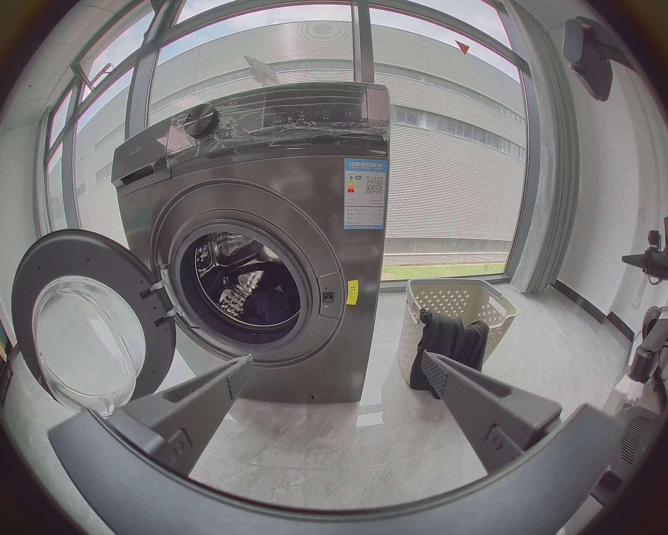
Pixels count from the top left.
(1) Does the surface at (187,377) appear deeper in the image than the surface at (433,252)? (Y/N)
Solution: N.
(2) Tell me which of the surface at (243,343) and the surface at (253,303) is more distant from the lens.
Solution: The surface at (253,303).
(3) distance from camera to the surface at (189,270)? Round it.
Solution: About 36 cm.
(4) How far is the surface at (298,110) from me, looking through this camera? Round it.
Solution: About 21 cm.
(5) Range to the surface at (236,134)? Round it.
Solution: About 21 cm.
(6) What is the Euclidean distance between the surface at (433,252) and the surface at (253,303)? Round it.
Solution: About 120 cm.
